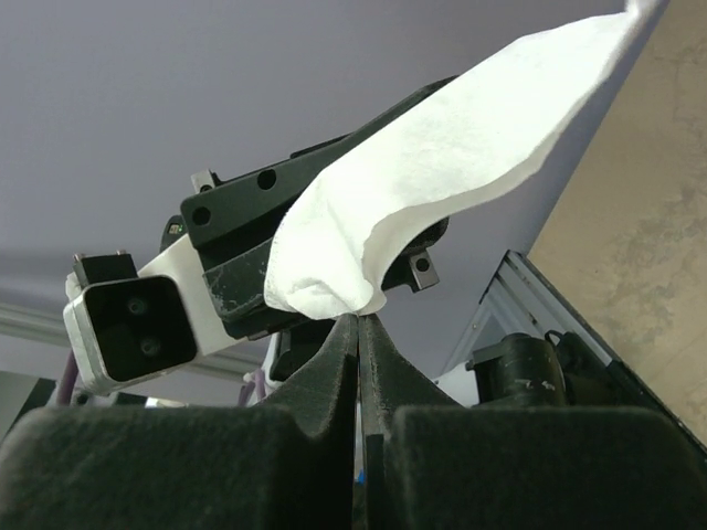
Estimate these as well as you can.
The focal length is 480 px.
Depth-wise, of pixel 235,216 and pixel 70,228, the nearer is pixel 235,216.
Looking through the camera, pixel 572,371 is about fifty-two centimetres away.
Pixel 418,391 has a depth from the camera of eight centimetres.
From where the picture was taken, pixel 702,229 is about forty-three centimetres away.
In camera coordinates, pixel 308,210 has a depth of sixteen centimetres.
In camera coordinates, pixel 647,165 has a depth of fifty-one centimetres.
